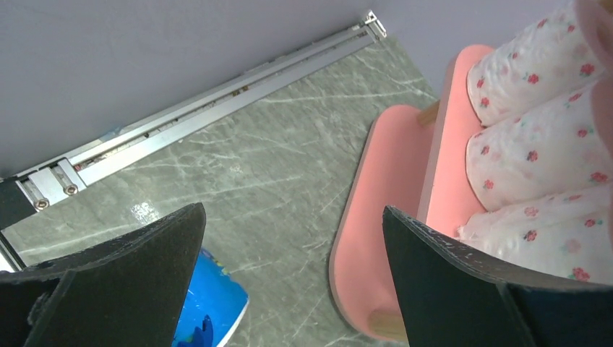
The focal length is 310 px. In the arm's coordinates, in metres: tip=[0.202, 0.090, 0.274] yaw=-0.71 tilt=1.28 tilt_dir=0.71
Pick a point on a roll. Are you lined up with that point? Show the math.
Roll: at (556, 57)
Going straight down, the gripper lands at: (203, 258)
Error right in the image ≈ 0.279 m
Error up in the image ≈ 0.187 m
Image right, in the arm's axes = (cos(yaw), sin(yaw)) = (cos(-0.71), sin(-0.71)) = (0.758, -0.652)
Image up, in the arm's axes = (-sin(yaw), cos(yaw)) = (0.652, 0.758)
Move = error right × image right + error up × image up = 0.279 × (0.758, -0.652) + 0.187 × (0.652, 0.758) = (0.333, -0.040) m
New position = tip + move = (0.202, 0.090) + (0.333, -0.040) = (0.535, 0.050) m
Length of the move = √(0.333² + (-0.040)²) = 0.335 m
Lined up (within 0.02 m)? 0.335 ≥ 0.02, so no
